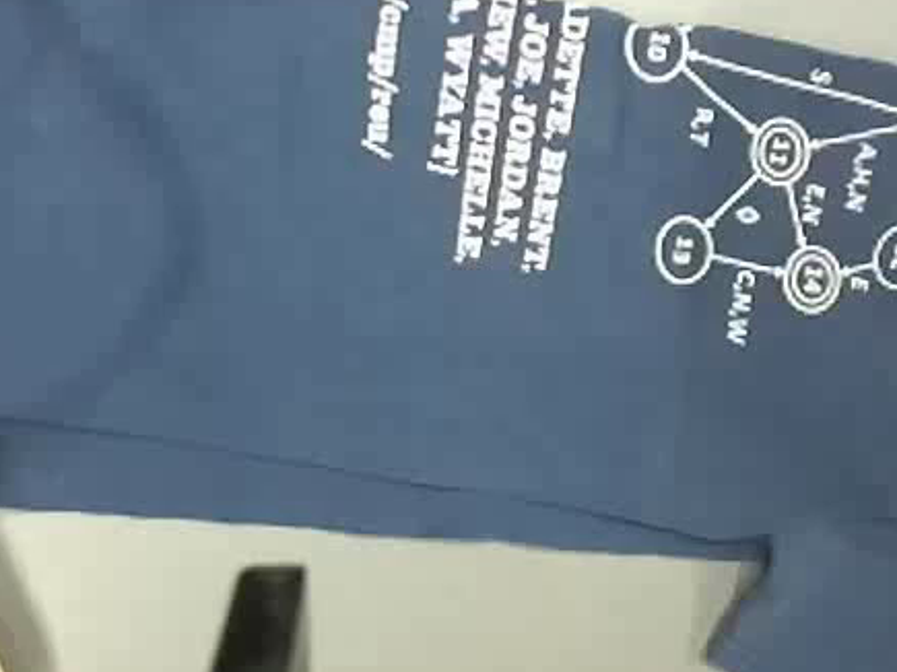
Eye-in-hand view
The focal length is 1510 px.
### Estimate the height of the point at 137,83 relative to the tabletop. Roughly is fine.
About 0 millimetres.

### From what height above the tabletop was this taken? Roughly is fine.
About 637 millimetres.

